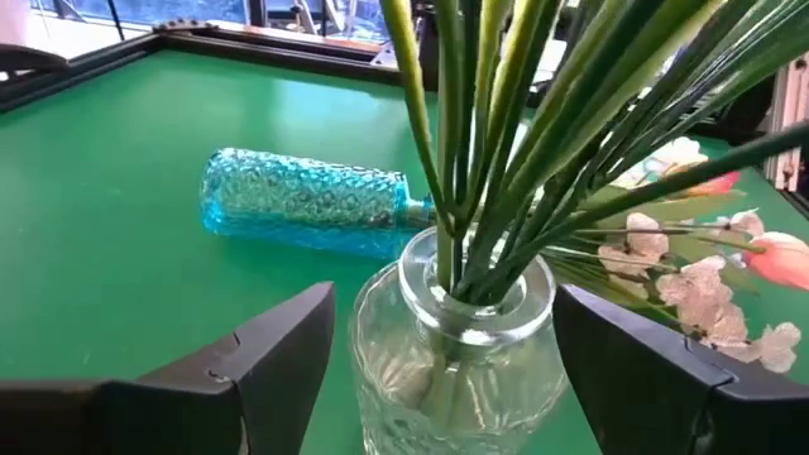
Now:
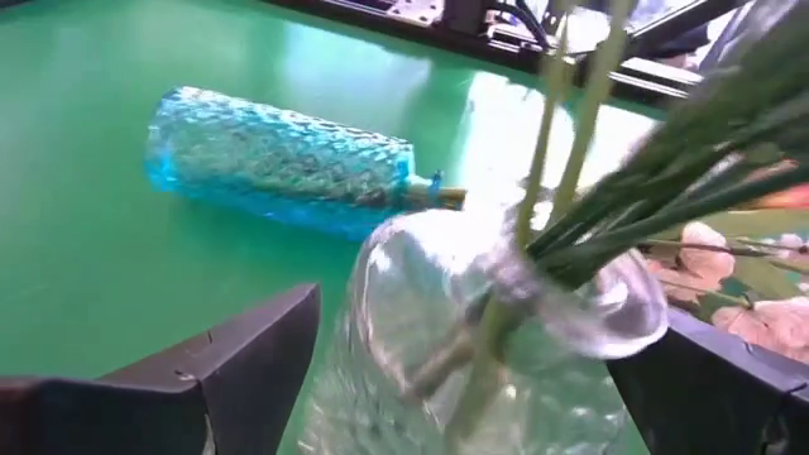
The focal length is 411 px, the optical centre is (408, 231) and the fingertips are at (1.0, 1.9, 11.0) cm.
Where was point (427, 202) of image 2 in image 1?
[423, 219]
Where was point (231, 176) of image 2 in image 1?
[268, 214]
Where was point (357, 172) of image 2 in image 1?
[365, 201]
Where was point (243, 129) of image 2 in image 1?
[274, 177]
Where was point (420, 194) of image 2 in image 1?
[416, 213]
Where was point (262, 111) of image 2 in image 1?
[286, 161]
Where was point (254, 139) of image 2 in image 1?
[284, 183]
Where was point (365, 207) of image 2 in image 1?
[375, 228]
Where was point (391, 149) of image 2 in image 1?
[390, 181]
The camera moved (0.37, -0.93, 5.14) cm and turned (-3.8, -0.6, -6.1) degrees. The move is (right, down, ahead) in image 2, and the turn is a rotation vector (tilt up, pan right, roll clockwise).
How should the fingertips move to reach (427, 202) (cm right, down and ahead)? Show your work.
In image 1: (423, 219)
Lens distortion: small
Corrected for the turn = (423, 219) rotated by (3.8, 0.6, 6.1) degrees = (430, 194)
Shift in y = 194 - 202 = -8 px, too small to triangulate
Depth by eye ≈ 19.4 cm
Right of the camera = (x - centre x) · depth / focal length = (427 - 408) · 19.4 / 411 = 0.9 cm
Down from the camera = (y - centre y) · depth / focal length = (202 - 231) · 19.4 / 411 = -1.4 cm
Offset = (right, down, depth) - fingertips = (0.9, -1.4, 19.4) - (1.0, 1.9, 11.0) = (-0.1, -3.3, 8.4) cm
Between the fingers? no
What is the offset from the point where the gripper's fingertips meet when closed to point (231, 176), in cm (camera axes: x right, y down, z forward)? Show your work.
In image 1: (268, 214)
Lens distortion: small
Corrected for the turn = (268, 214) rotated by (3.8, 0.6, 6.1) degrees = (276, 172)
Shift in x = 276 - 231 = 45 px
Pixels from centre = 276 - 408 = -132 px
Depth = (focal length · move right - pixels from centre · move ahead) / shift = (411 · 0.37 - (-132) · 5.14) / 45 = (152.07 - (-678.48)) / 45 = 830.55 / 45 = 18.5 cm
Right of the camera = (x - centre x) · depth / focal length = (231 - 408) · 18.5 / 411 = -8.0 cm
Down from the camera = (y - centre y) · depth / focal length = (176 - 231) · 18.5 / 411 = -2.5 cm
Offset = (right, down, depth) - fingertips = (-8.0, -2.5, 18.5) - (1.0, 1.9, 11.0) = (-9.0, -4.4, 7.5) cm
Between the fingers? no
